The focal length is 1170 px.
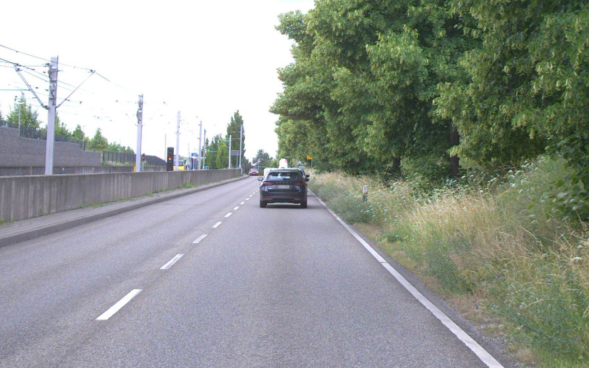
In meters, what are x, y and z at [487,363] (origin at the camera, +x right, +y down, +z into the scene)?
(1.52, 1.40, 9.22)

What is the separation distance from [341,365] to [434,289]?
6116 mm

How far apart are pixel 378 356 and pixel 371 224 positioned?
67.3 feet

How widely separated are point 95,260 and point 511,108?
7436 mm

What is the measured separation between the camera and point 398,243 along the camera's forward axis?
920 inches

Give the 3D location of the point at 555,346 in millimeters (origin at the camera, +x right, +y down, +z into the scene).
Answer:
(2095, 1301, 9409)

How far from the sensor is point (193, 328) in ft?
36.3

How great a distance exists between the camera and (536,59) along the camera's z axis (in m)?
15.1

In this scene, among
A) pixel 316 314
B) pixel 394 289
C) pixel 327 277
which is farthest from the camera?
pixel 327 277

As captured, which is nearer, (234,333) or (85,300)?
(234,333)

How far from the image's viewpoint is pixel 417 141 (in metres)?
30.1

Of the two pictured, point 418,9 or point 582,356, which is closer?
point 582,356

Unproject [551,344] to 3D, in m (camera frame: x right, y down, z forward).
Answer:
(2.05, 1.28, 9.36)

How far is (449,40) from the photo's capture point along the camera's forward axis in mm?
28051

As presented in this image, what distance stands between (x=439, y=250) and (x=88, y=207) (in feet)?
62.5

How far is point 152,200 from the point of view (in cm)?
4451

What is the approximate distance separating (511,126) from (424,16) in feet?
38.6

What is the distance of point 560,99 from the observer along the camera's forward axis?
14958mm

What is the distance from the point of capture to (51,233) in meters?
25.2

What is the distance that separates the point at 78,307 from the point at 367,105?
29.2 m

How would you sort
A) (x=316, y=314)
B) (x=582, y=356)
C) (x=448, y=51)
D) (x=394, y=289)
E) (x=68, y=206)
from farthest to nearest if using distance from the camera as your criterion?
(x=68, y=206)
(x=448, y=51)
(x=394, y=289)
(x=316, y=314)
(x=582, y=356)

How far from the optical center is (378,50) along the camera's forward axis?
26279mm

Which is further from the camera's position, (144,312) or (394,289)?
(394,289)
